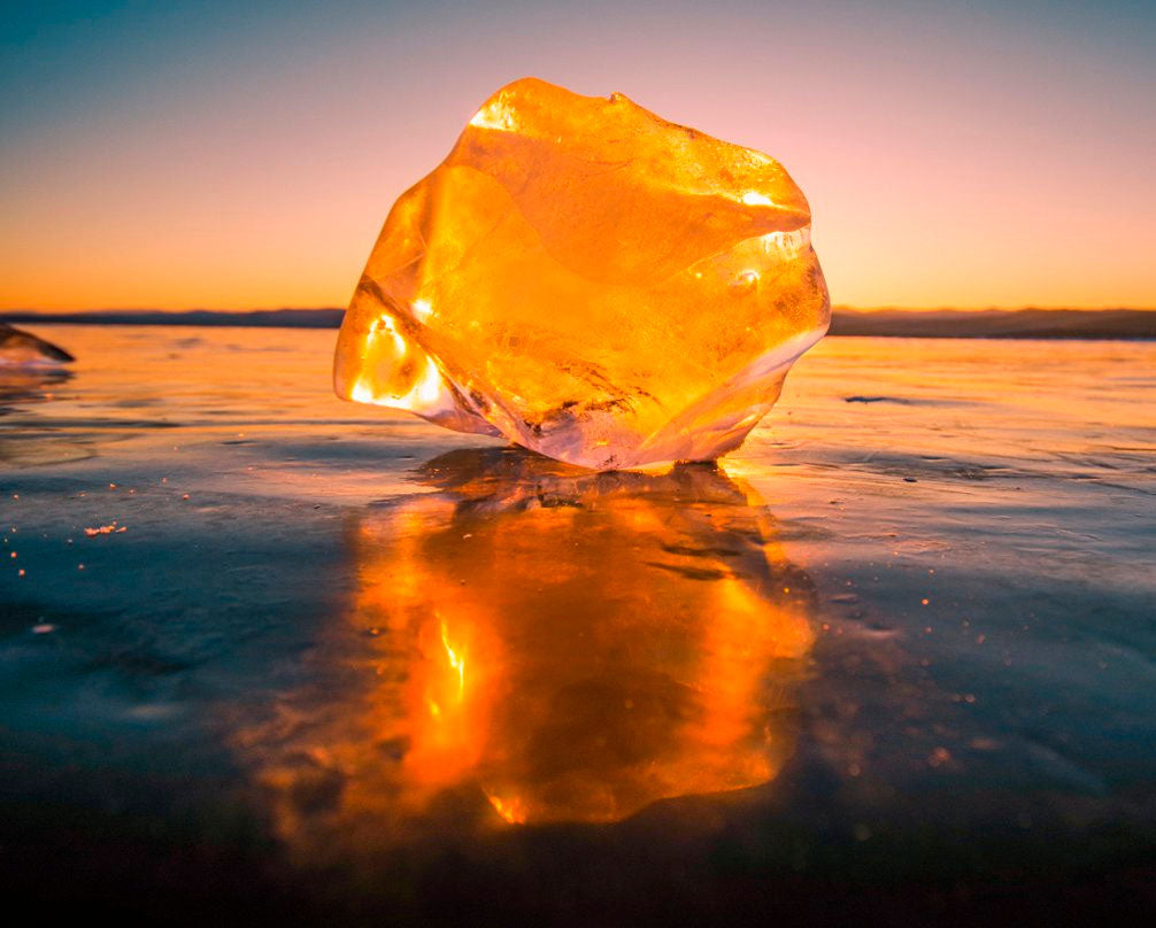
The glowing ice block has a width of 310 mm.
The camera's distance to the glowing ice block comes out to 723 mm.
